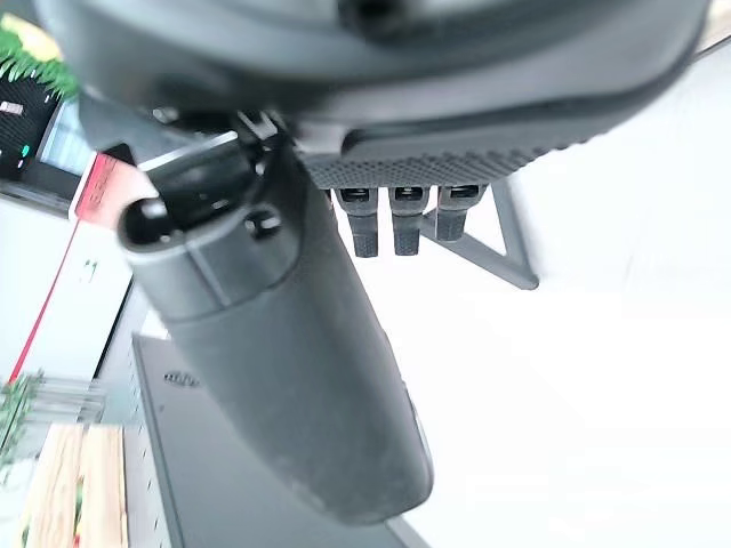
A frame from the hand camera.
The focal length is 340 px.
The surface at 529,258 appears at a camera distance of 25 inches.
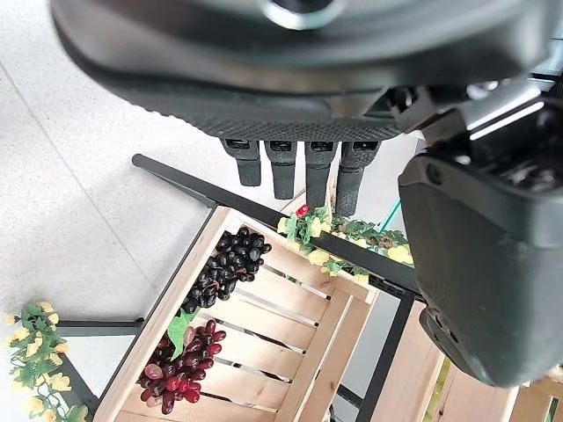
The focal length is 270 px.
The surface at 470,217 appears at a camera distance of 2 inches.
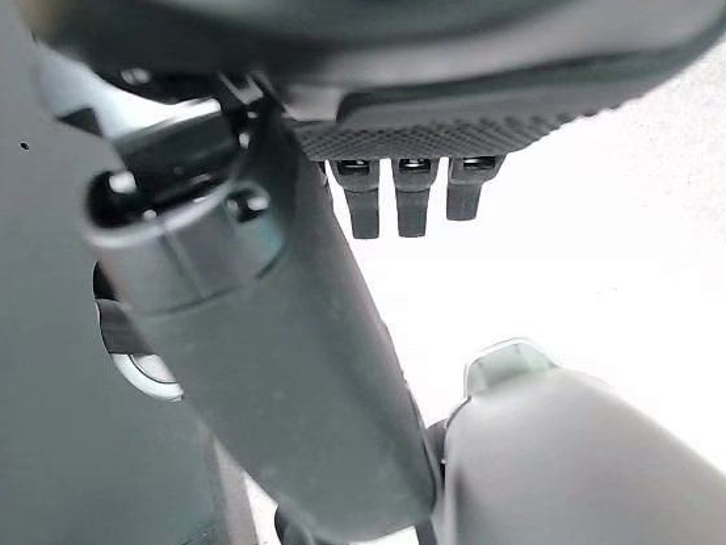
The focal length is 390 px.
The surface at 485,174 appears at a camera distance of 5 inches.
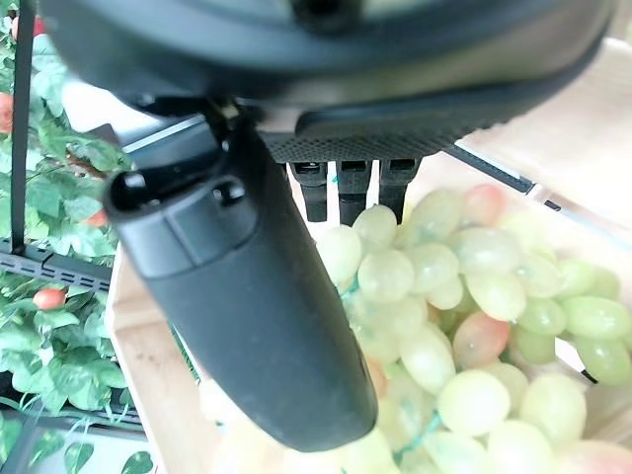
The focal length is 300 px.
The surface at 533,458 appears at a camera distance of 4 inches.
